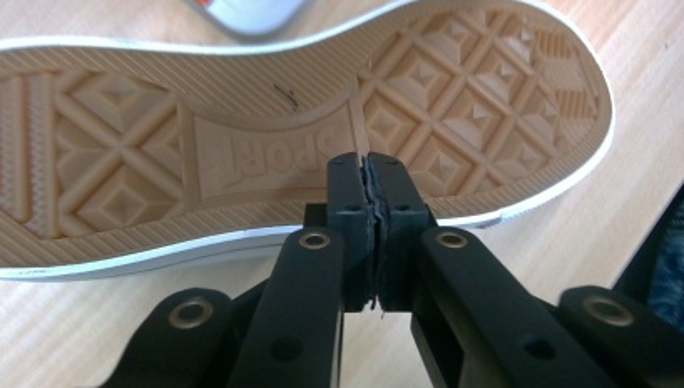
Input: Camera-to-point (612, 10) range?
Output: 20.2 cm
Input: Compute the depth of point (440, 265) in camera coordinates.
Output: 7.2 cm
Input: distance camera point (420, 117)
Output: 17.5 cm
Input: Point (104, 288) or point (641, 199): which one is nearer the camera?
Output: point (104, 288)
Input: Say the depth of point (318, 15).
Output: 17.9 cm
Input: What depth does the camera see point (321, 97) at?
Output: 17.4 cm
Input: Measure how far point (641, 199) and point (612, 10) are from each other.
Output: 10.6 cm
